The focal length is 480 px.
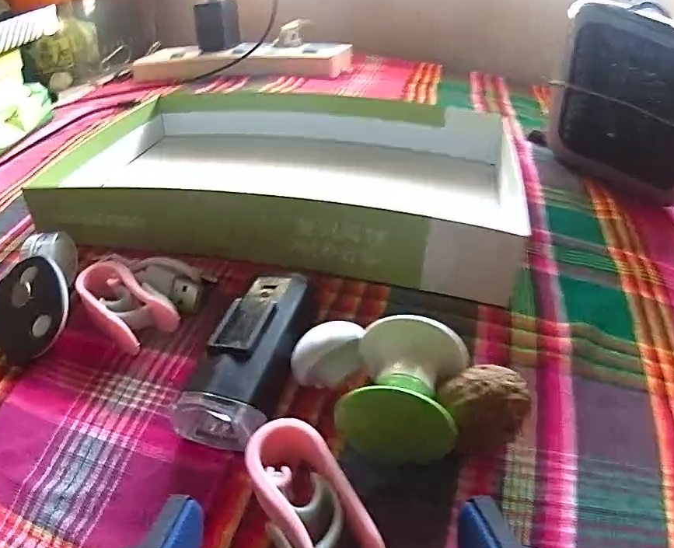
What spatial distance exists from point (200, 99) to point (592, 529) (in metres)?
0.34

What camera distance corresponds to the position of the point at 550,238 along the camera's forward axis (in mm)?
240

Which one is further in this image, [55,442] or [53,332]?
[53,332]

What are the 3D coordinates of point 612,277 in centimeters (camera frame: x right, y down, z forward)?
(13.9, -0.5, 21.6)

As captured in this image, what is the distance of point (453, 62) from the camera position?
0.62 m

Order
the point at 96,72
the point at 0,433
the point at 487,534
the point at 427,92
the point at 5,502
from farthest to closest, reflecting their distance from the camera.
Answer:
the point at 96,72
the point at 427,92
the point at 0,433
the point at 5,502
the point at 487,534

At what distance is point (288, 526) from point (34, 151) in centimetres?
41.2

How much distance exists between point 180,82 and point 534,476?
0.53 metres

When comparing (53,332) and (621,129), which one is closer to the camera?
(53,332)

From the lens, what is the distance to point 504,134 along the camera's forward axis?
270mm

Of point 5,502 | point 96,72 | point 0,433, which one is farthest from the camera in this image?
point 96,72

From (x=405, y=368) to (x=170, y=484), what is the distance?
0.256 ft

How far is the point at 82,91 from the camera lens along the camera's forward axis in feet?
1.79

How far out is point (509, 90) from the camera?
1.650 ft

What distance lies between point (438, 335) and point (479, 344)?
1.84 inches

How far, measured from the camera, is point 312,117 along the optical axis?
31.2 centimetres

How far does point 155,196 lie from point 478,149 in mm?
202

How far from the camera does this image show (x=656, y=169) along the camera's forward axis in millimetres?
270

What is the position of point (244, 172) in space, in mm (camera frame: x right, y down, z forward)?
(-55, -63, 284)

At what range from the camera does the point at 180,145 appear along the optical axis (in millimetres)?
325

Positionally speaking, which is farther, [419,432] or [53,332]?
[53,332]

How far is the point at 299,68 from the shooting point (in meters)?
0.48

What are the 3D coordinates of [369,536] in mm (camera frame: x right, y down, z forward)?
(8, 61, 101)
